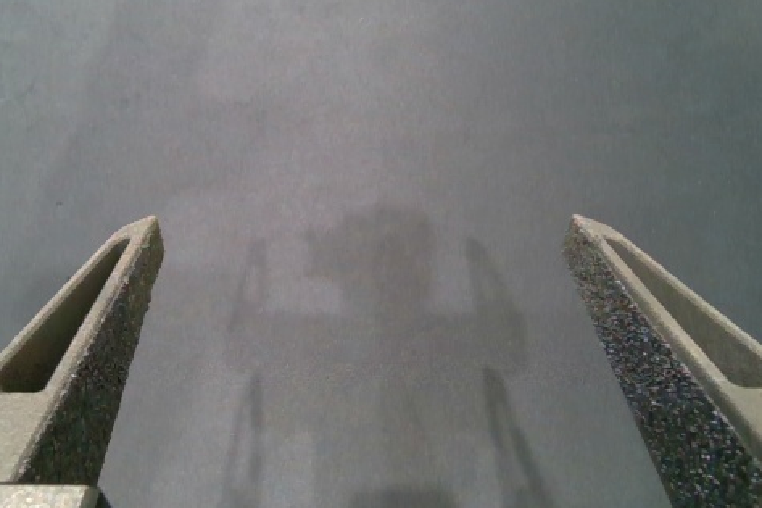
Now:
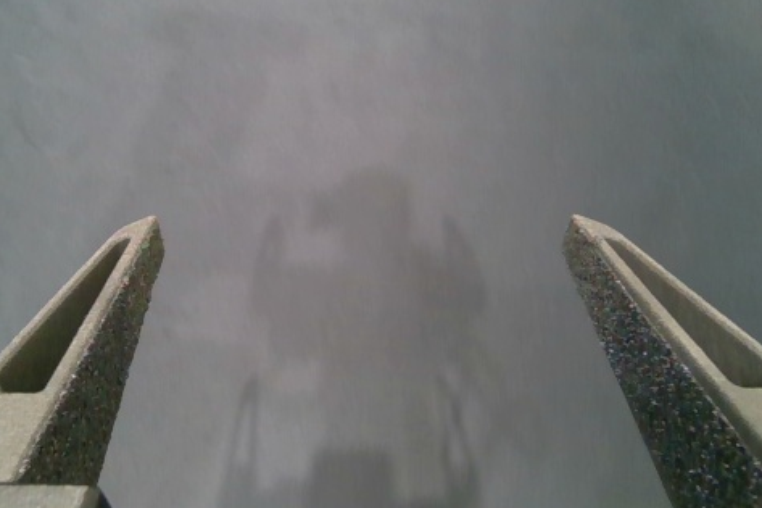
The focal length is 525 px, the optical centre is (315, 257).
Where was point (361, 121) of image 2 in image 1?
[327, 24]
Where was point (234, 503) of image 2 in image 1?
[223, 440]
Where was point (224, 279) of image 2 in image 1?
[192, 198]
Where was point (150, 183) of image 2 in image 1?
[104, 114]
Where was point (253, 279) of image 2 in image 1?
[224, 193]
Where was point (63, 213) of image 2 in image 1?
[11, 157]
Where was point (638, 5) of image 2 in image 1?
out of view
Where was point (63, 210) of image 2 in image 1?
[10, 153]
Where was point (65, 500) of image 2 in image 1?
on the gripper
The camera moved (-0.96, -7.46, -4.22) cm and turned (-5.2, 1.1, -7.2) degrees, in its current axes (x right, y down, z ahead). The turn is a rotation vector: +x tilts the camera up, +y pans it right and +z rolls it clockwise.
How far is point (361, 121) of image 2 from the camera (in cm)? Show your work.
Same point in image 1: (327, 24)
Lens distortion: small
Without the rotation = (327, 24) rotated by (5.2, -1.1, 7.2) degrees = (351, -32)
Parallax in y = -32 − 121 = -153 px
Pixels from centre = -32 − 257 = -289 px
Depth = (focal length × move down − pixels from centre × move ahead) ÷ parallax = (525 × (-7.46) − (-289) × (-4.22)) ÷ (-153) = (-3916.5 − 1219.58) ÷ (-153) = -5136.08 ÷ (-153) = 33.6 cm
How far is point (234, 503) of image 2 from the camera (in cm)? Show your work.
Same point in image 1: (223, 440)
Lens distortion: small
Without the rotation = (223, 440) rotated by (5.2, -1.1, 7.2) degrees = (196, 376)
Parallax in y = 376 − 503 = -127 px
Pixels from centre = 376 − 257 = 119 px
Depth = (focal length × move down − pixels from centre × move ahead) ÷ parallax = (525 × (-7.46) − 119 × (-4.22)) ÷ (-127) = (-3916.5 − (-502.18)) ÷ (-127) = -3414.32 ÷ (-127) = 26.9 cm
